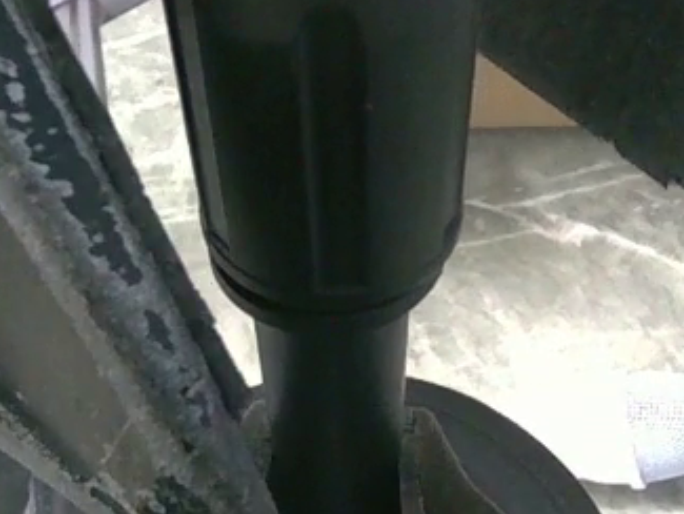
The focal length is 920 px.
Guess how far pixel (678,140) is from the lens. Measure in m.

0.125

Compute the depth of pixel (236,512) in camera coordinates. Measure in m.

0.075

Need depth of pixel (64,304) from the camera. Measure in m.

0.066

